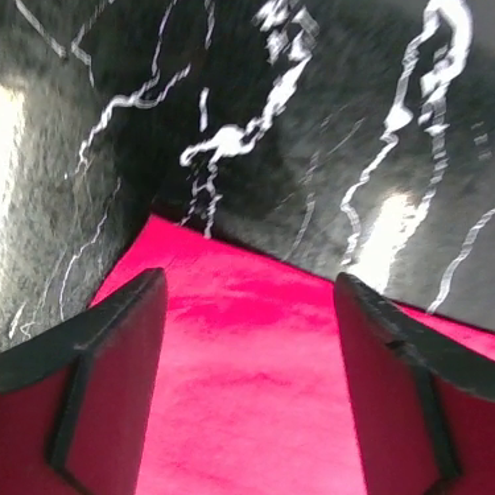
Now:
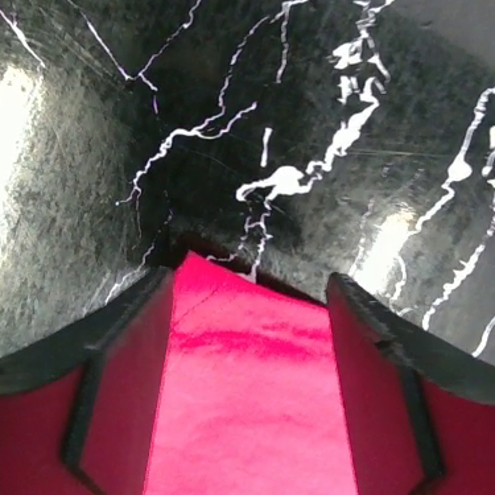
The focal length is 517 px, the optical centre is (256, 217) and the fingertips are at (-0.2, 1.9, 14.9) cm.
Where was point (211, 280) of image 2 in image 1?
[171, 245]
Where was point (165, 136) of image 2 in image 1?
[105, 107]
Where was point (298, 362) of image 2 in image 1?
[270, 321]
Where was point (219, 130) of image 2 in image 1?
[156, 96]
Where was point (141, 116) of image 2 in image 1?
[79, 89]
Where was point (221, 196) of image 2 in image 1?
[165, 161]
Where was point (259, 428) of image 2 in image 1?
[237, 388]
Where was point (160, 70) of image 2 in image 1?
[91, 42]
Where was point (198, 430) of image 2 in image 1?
[177, 394]
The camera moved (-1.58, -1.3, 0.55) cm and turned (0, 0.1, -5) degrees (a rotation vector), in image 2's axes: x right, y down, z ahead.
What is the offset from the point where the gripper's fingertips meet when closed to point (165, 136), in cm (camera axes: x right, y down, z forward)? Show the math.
Same point in image 1: (105, 107)
Lens distortion: small
Without the rotation = (105, 107) rotated by (0, -0.1, 5) degrees = (114, 94)
Parallax in x = 114 - 165 = -51 px
Pixels from centre = 114 - 256 = -142 px
Depth = (focal length · move right - pixels from centre · move ahead) / parallax = (517 · (-1.58) - (-142) · 0.55) / (-51) = (-816.86 - (-78.1)) / (-51) = -738.76 / (-51) = 14.5 cm
Right of the camera = (x - centre x) · depth / focal length = (165 - 256) · 14.5 / 517 = -2.6 cm
Down from the camera = (y - centre y) · depth / focal length = (136 - 217) · 14.5 / 517 = -2.3 cm
Offset = (right, down, depth) - fingertips = (-2.6, -2.3, 14.5) - (-0.2, 1.9, 14.9) = (-2.4, -4.2, -0.4) cm
Would closing now pinch that exact spot? no
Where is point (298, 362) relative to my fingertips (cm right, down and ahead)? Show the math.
Same point in image 1: (270, 321)
Lens distortion: small
Without the rotation = (270, 321) rotated by (0, -0.1, 5) degrees = (260, 322)
Parallax in y = 322 - 362 = -40 px
Pixels from centre = 322 - 217 = 105 px
Depth = (focal length · move down - pixels from centre · move ahead) / parallax = (517 · (-1.3) - 105 · 0.55) / (-40) = (-672.1 - 57.75) / (-40) = -729.85 / (-40) = 18.2 cm
Right of the camera = (x - centre x) · depth / focal length = (298 - 256) · 18.2 / 517 = 1.5 cm
Down from the camera = (y - centre y) · depth / focal length = (362 - 217) · 18.2 / 517 = 5.1 cm
Offset = (right, down, depth) - fingertips = (1.5, 5.1, 18.2) - (-0.2, 1.9, 14.9) = (1.7, 3.2, 3.3) cm
Would closing now pinch that exact spot? no
